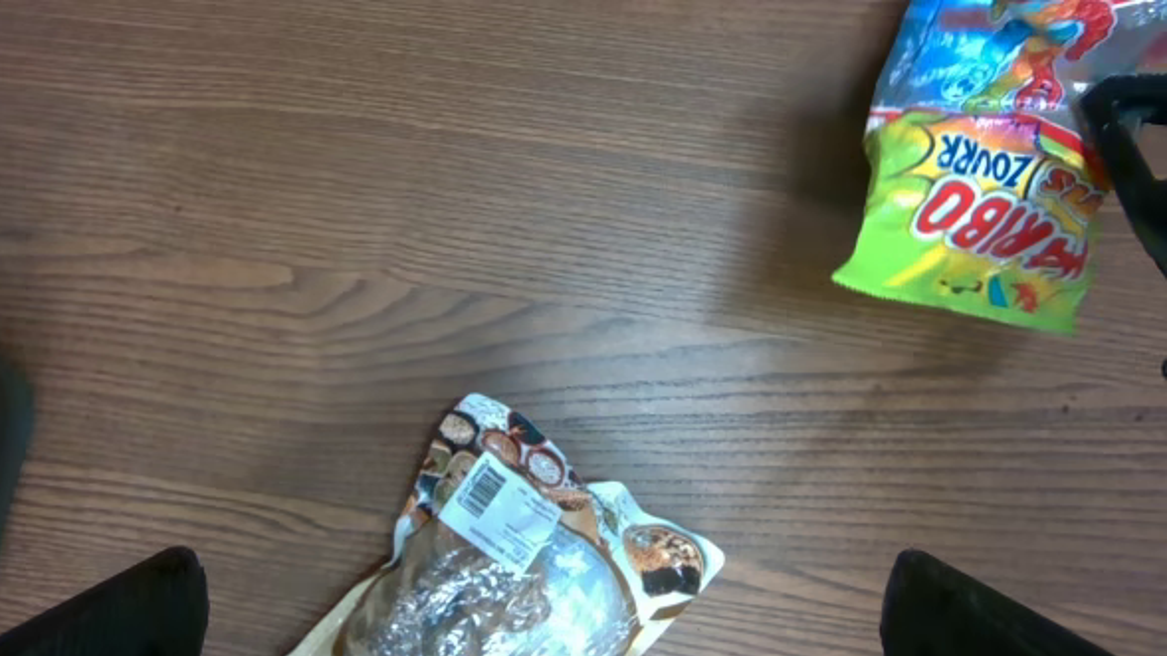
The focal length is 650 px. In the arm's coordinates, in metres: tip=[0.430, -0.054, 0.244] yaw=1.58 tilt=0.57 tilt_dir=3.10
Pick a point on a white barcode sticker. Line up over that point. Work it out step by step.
White barcode sticker: pixel (500, 514)
Spot straight below the gripper: (520, 477)
Offset right in the image ≈ -0.009 m
Offset up in the image ≈ -0.017 m
Image right, in the arm's axes = (cos(yaw), sin(yaw)) = (cos(1.58), sin(1.58)) = (-0.009, 1.000)
Image up, in the arm's axes = (-sin(yaw), cos(yaw)) = (-1.000, -0.009)
Move = offset right · image right + offset up · image up = -0.009 · (-0.009, 1.000) + (-0.017) · (-1.000, -0.009) = (0.017, -0.009) m
New position = tip + move = (0.430, -0.054) + (0.017, -0.009) = (0.447, -0.063) m
Distance to move = √(0.017² + (-0.009)²) = 0.019 m
Lined up before the move (within 0.02 m)? 0.019 < 0.02, so yes
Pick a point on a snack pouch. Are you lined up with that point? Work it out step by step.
Snack pouch: pixel (535, 583)
Spot straight below the gripper: (520, 477)
Offset right in the image ≈ 0.009 m
Offset up in the image ≈ -0.048 m
Image right, in the arm's axes = (cos(yaw), sin(yaw)) = (cos(1.58), sin(1.58)) = (-0.009, 1.000)
Image up, in the arm's axes = (-sin(yaw), cos(yaw)) = (-1.000, -0.009)
Move = offset right · image right + offset up · image up = 0.009 · (-0.009, 1.000) + (-0.048) · (-1.000, -0.009) = (0.048, 0.009) m
New position = tip + move = (0.430, -0.054) + (0.048, 0.009) = (0.478, -0.045) m
Distance to move = √(0.048² + 0.009²) = 0.049 m
Lined up (within 0.02 m)? 0.049 ≥ 0.02, so no
